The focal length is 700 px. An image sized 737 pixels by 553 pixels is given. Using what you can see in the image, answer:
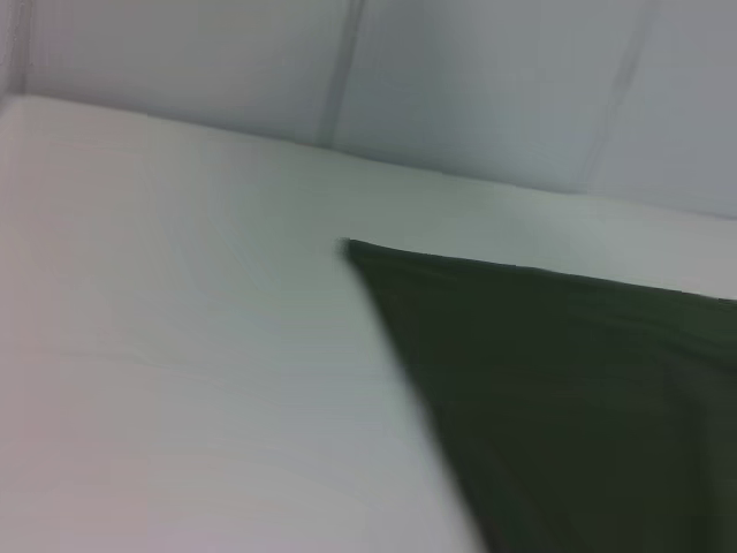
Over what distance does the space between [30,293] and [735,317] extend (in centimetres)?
61.5

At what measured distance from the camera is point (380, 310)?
20.18 inches

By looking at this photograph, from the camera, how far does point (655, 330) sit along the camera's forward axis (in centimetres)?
59.9

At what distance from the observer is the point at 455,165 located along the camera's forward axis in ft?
3.213

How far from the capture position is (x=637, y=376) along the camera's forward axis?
507mm

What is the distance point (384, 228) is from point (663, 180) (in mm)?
583

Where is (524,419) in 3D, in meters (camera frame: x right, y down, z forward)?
(0.096, 0.082, 0.414)

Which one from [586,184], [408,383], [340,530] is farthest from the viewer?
[586,184]

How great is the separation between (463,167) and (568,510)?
69.6 centimetres

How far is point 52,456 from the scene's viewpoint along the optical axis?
0.985ft

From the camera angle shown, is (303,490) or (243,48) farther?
(243,48)

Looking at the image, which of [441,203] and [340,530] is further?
[441,203]

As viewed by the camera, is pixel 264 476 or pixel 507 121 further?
pixel 507 121

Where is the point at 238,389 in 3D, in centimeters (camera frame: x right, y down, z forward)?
(-6.6, 5.9, 37.8)

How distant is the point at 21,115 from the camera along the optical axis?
0.774 metres

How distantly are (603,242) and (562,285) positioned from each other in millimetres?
210

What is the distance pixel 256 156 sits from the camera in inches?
33.25

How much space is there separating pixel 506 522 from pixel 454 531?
0.094 ft

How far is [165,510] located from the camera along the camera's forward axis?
286 mm

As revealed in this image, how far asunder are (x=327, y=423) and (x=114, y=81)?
652 millimetres

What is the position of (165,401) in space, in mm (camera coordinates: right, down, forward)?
(-98, 60, 354)

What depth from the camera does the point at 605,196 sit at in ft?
3.457

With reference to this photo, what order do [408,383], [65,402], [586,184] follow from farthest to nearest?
[586,184] → [408,383] → [65,402]
